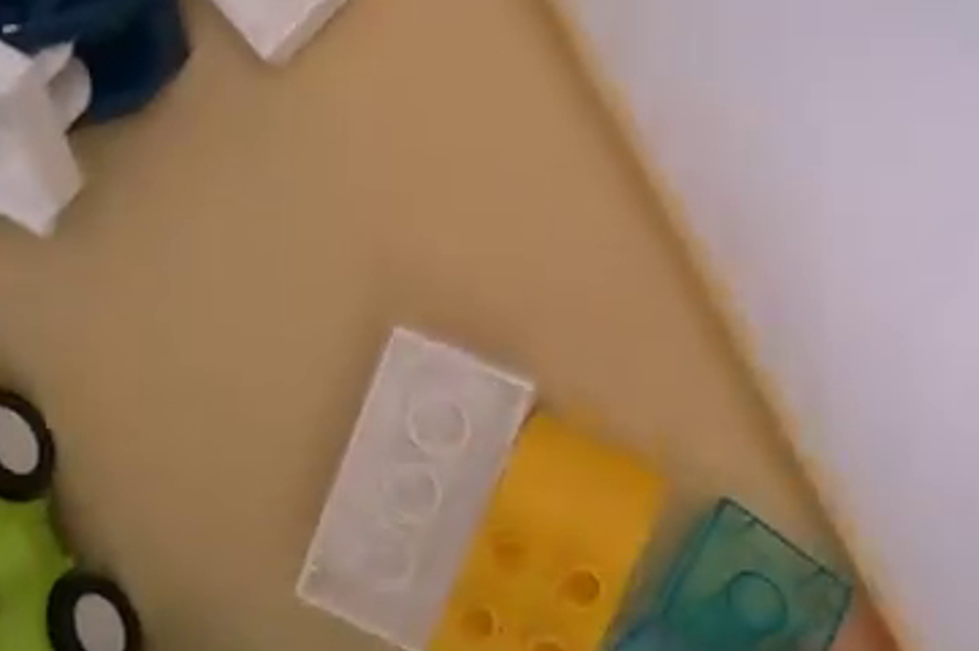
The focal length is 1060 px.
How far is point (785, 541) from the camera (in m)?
0.215
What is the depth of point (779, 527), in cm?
21.9
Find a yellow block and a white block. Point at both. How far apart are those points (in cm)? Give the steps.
Yellow block: pixel (551, 562), depth ≈ 21.0 cm
White block: pixel (416, 486), depth ≈ 22.5 cm
Gap in the image plane ≈ 3.1 cm
Depth gap = 22.5 - 21.0 = 1.5 cm
Total distance = √(gap in the image plane² + depth gap²) = √(3.1² + 1.5²) = 3.4 cm
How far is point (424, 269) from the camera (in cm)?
23.0
